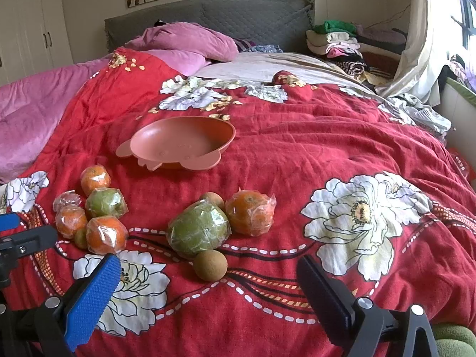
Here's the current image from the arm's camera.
### Tell me how far into the scene the brown round fruit @ (210, 264) sits, measured from the camera. (in centimetres) No need to be exact.
16 cm

### Looking at the picture, what's the actual width of the brown round fruit @ (210, 264) (centimetres)? No need to be exact.
3 cm

